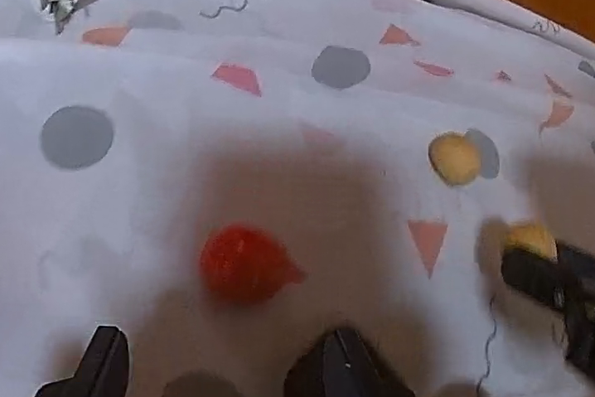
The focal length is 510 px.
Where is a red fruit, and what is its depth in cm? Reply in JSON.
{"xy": [244, 263], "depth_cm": 16.5}
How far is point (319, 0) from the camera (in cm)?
30.3
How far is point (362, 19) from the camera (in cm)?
30.8
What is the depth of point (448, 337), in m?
0.20
